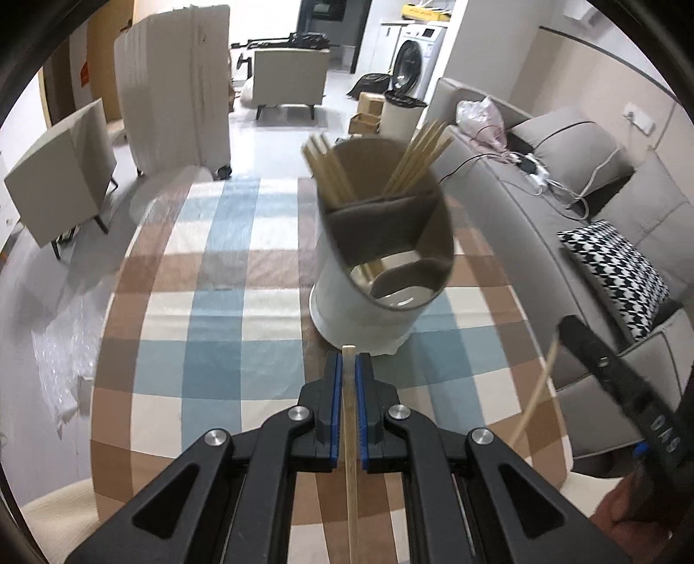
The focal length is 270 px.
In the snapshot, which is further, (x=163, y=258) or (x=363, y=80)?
(x=363, y=80)

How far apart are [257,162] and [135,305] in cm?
100.1

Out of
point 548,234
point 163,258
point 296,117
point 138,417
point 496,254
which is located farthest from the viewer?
point 296,117

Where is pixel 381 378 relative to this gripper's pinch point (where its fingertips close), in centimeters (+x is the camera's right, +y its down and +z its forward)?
(3.5, 4.9, 13.2)

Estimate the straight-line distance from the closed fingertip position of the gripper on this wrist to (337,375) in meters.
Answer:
0.03

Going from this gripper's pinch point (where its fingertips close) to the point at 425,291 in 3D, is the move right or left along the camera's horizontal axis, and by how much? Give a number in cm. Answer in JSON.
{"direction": "right", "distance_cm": 6.2}

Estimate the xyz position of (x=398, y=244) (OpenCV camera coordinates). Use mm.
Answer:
(44, -45, 226)

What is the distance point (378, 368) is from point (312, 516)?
164 millimetres

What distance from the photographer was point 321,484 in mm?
195

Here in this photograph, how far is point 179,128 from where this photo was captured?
0.60 metres

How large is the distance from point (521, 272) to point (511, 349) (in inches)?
14.41

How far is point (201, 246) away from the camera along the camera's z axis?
0.31 metres

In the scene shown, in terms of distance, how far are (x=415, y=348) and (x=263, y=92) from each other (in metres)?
1.61

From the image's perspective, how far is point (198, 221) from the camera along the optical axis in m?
0.34

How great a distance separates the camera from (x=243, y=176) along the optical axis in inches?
37.92

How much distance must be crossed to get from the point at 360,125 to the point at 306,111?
490 mm

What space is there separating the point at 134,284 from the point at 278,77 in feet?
4.84

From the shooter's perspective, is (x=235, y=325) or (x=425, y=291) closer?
(x=425, y=291)

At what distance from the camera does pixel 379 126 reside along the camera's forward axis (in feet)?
4.27

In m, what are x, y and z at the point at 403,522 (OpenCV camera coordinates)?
(0.053, 0.213, 0.181)

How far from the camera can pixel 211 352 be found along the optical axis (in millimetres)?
245

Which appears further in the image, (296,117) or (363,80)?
(363,80)

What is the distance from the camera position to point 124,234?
0.70m

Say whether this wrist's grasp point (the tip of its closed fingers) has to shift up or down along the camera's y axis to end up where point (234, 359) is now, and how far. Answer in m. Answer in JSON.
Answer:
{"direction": "down", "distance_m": 0.028}

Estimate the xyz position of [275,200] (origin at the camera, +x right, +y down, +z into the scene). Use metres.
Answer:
(-0.111, -0.148, 0.384)

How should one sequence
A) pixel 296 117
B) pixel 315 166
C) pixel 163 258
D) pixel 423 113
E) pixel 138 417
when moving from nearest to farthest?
pixel 315 166
pixel 138 417
pixel 163 258
pixel 423 113
pixel 296 117

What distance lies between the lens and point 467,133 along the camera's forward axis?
0.74 m
